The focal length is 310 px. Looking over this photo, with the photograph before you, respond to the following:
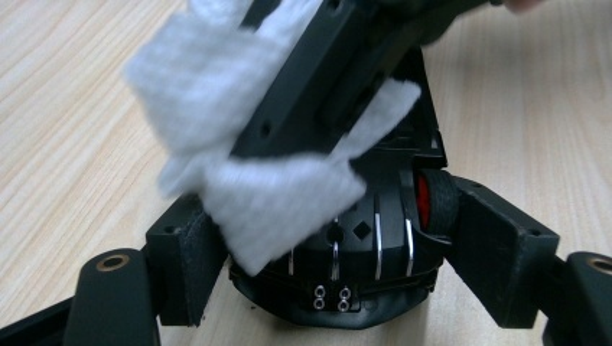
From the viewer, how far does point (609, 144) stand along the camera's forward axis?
14.0 cm

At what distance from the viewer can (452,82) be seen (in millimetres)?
159

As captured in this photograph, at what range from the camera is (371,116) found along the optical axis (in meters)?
0.088

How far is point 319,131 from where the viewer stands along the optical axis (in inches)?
2.82

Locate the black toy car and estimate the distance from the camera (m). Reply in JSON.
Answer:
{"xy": [361, 244], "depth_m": 0.076}

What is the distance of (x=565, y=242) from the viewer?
119mm

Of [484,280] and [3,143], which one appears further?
[3,143]

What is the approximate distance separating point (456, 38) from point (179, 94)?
16.9 centimetres

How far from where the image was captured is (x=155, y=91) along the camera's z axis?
0.065m

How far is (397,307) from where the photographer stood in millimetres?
85

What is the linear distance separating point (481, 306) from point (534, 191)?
5.6 centimetres

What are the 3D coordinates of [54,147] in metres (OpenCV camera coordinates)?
(-0.116, -0.012, 0.143)

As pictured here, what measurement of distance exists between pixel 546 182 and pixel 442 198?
3.34 inches

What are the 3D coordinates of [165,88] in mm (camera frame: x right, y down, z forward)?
(-29, -17, 64)

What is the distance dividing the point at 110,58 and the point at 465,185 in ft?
0.611

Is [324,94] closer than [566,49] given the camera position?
Yes

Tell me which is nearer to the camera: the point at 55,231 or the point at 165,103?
the point at 165,103

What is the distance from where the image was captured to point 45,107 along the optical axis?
155 millimetres
